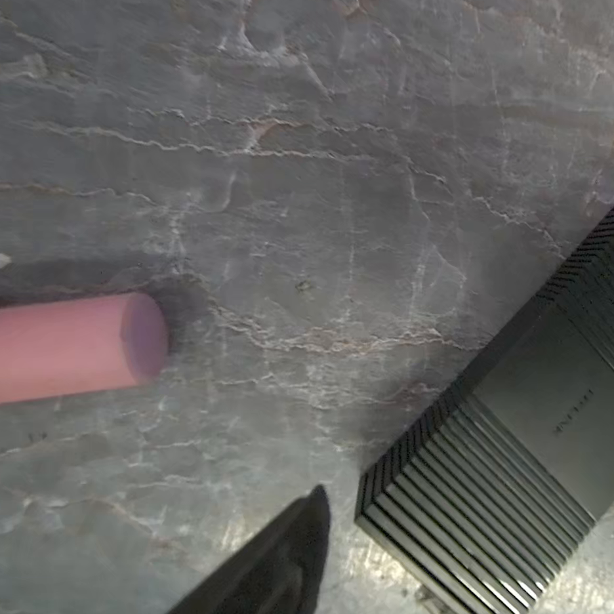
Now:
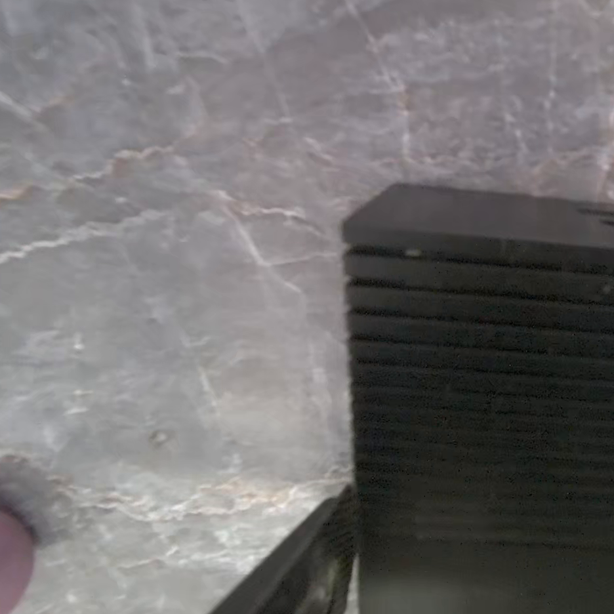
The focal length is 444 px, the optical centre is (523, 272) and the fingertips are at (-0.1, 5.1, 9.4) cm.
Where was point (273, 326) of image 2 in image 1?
[406, 234]
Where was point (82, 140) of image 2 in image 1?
[348, 112]
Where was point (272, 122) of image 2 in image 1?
[446, 135]
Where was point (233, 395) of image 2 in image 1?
[365, 269]
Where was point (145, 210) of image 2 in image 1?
[363, 154]
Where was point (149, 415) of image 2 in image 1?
[304, 269]
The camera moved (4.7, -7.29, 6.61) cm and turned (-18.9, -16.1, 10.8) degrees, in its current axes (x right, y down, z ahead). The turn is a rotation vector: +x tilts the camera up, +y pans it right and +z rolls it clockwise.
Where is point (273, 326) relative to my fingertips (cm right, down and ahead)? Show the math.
Same point in image 1: (406, 234)
Lens distortion: small
Without the rotation = (406, 234) rotated by (18.9, 16.1, -10.8) degrees = (510, 93)
Parallax in x = 510 - 273 = 237 px
Pixels from centre = 510 - 523 = -13 px
Depth = (focal length × move right - pixels from centre × move ahead) / parallax = (444 × 4.7 - (-13) × 6.61) / 237 = (2086.8 - (-85.93)) / 237 = 2172.73 / 237 = 9.2 cm
Right of the camera = (x - centre x) × depth / focal length = (273 - 523) × 9.2 / 444 = -5.2 cm
Down from the camera = (y - centre y) × depth / focal length = (326 - 272) × 9.2 / 444 = 1.1 cm
From the fingertips = (right, down, depth) - fingertips = (-5.2, 1.1, 9.2) - (-0.1, 5.1, 9.4) = (-5.1, -4.0, -0.2) cm
Between the fingers? no
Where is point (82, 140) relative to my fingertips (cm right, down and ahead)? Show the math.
Same point in image 1: (348, 112)
Lens distortion: small
Without the rotation = (348, 112) rotated by (18.9, 16.1, -10.8) degrees = (420, -29)
Parallax in x = 420 - 82 = 338 px
Pixels from centre = 420 - 523 = -103 px
Depth = (focal length × move right - pixels from centre × move ahead) / parallax = (444 × 4.7 - (-103) × 6.61) / 338 = (2086.8 - (-680.83)) / 338 = 2767.63 / 338 = 8.2 cm
Right of the camera = (x - centre x) × depth / focal length = (82 - 523) × 8.2 / 444 = -8.1 cm
Down from the camera = (y - centre y) × depth / focal length = (140 - 272) × 8.2 / 444 = -2.4 cm
From the fingertips = (right, down, depth) - fingertips = (-8.1, -2.4, 8.2) - (-0.1, 5.1, 9.4) = (-8.0, -7.5, -1.2) cm
Between the fingers? no
